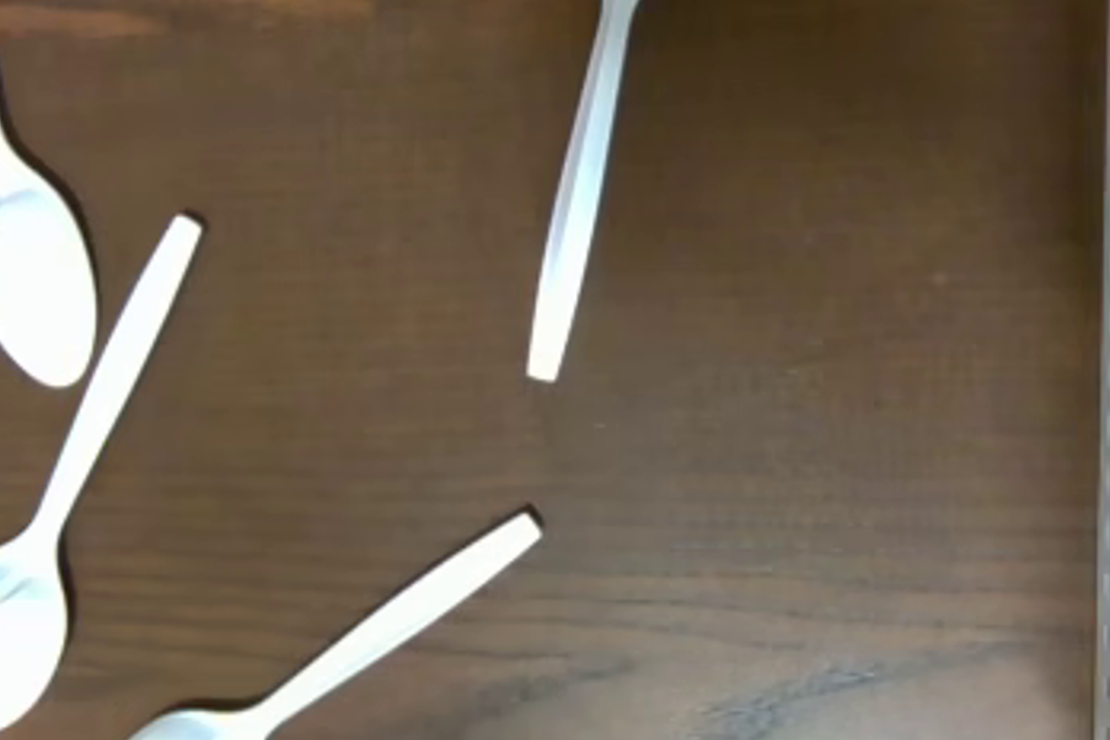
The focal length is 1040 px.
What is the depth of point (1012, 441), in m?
0.277
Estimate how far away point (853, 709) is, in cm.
28.8
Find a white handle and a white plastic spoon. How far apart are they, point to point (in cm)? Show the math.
White handle: at (148, 304), depth ≈ 29.2 cm
White plastic spoon: at (27, 269), depth ≈ 29.3 cm
Offset across the image ≈ 3.7 cm
Depth offset = 29.3 - 29.2 = 0.1 cm
Distance = √(offset across the image² + depth offset²) = √(3.7² + 0.1²) = 3.7 cm
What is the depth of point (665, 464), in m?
0.286
